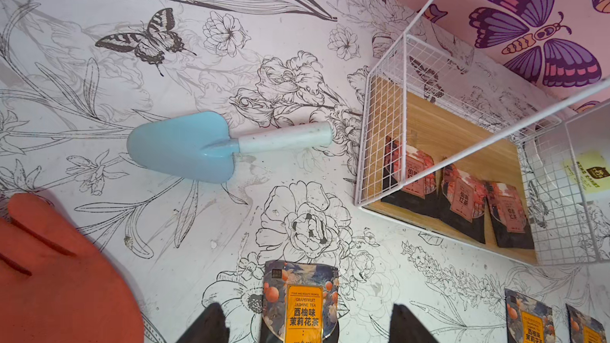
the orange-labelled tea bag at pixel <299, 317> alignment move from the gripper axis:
0.4in left, 5.2in down.
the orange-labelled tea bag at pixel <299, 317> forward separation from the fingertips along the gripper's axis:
3.7in.
